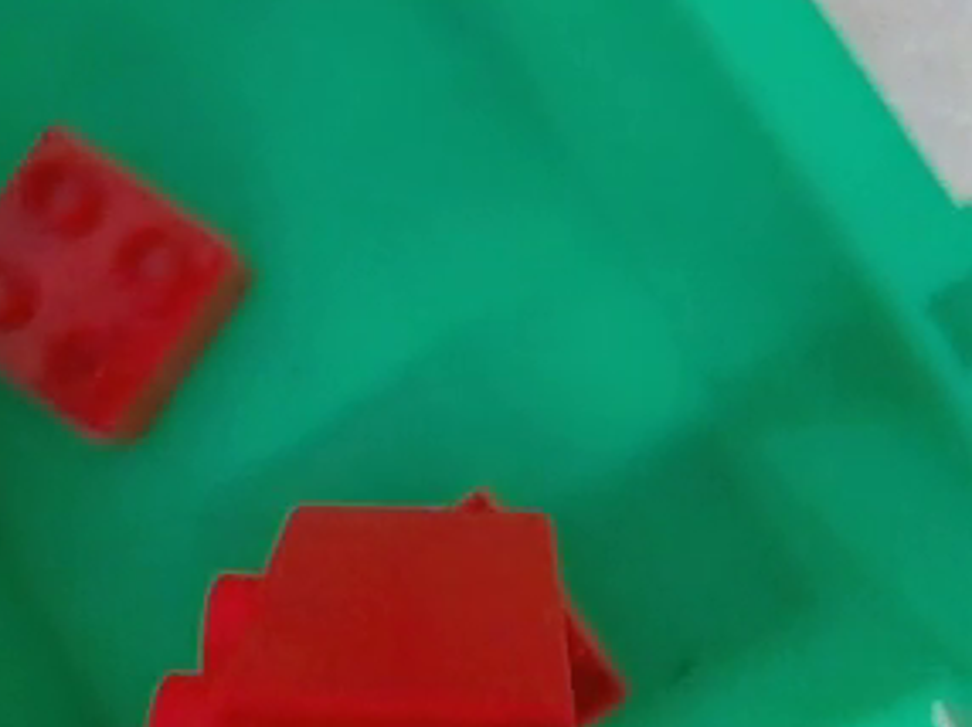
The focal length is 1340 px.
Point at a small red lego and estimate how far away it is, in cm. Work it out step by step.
Position in the image: (83, 280)
Endpoints: (20, 386), (159, 193)
Apparent size = √((159 − 20)² + (386 − 193)²) = 238 px
True size ≈ 3.2 cm
Distance = focal length × true size ÷ apparent size = 1340 × 3.2 ÷ 238 = 18.0 cm
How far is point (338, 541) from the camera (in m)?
0.090
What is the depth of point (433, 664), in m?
0.071
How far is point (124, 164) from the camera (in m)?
0.198
